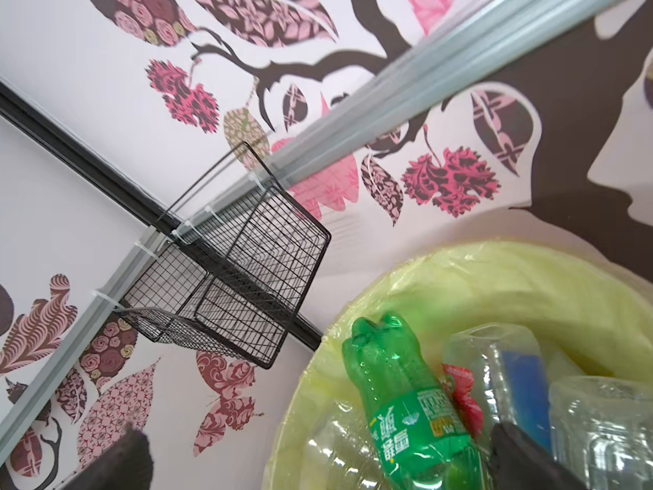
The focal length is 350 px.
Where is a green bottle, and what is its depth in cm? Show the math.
Pixel: (428, 453)
Edges: (384, 471), (464, 427)
Span in the image = √((464 − 384)² + (471 − 427)²) = 91 px
Physical span ≈ 5.9 cm
Distance from the camera = focal length × physical span ÷ span in the image = 350 × 5.9 ÷ 91 = 22.7 cm
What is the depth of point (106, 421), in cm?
55.6
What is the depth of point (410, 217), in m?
0.384
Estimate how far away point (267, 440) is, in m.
0.711
